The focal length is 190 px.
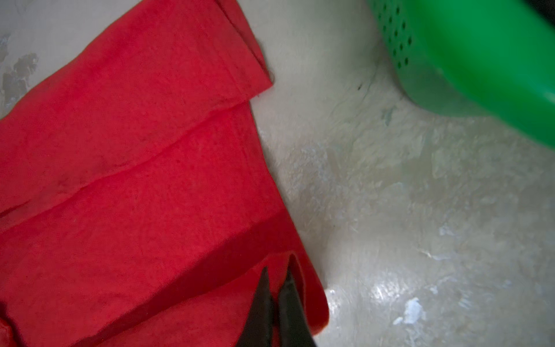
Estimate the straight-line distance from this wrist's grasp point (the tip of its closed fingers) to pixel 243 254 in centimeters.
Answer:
6.1

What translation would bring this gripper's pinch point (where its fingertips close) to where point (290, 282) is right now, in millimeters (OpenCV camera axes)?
(8, -7, -12)

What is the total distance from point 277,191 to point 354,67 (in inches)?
3.86

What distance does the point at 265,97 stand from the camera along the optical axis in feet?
0.491

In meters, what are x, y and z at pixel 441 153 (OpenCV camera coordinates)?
(0.106, -0.011, 0.123)

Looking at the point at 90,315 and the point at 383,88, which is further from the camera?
the point at 90,315

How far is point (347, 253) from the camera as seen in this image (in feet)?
0.440

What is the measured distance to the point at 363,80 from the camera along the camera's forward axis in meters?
0.134

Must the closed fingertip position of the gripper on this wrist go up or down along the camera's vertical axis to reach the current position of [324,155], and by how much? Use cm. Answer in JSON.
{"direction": "up", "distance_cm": 6.2}

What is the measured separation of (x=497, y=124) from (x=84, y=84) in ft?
1.079

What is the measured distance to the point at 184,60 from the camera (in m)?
0.164

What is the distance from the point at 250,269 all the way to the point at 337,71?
0.492 ft

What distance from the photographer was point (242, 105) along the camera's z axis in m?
0.153

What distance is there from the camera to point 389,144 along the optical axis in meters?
0.130

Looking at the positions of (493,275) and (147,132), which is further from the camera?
(147,132)

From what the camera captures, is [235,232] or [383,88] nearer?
[383,88]

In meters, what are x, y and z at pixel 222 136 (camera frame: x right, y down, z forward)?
(-0.041, -0.026, 0.155)

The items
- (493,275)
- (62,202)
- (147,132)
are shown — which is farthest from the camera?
(62,202)

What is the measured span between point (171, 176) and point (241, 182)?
6.4 cm

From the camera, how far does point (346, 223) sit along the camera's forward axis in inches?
5.30

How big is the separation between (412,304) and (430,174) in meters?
0.079

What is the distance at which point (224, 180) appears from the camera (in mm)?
155

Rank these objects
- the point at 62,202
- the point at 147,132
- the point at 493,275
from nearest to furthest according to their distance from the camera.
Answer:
1. the point at 493,275
2. the point at 147,132
3. the point at 62,202

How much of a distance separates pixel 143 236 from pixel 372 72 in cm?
21.8

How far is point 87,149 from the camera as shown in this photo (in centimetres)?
18.5

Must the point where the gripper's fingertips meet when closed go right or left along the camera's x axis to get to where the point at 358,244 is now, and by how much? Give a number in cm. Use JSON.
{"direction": "right", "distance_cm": 5.8}

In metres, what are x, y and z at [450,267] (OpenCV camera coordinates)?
(0.110, 0.056, 0.121)
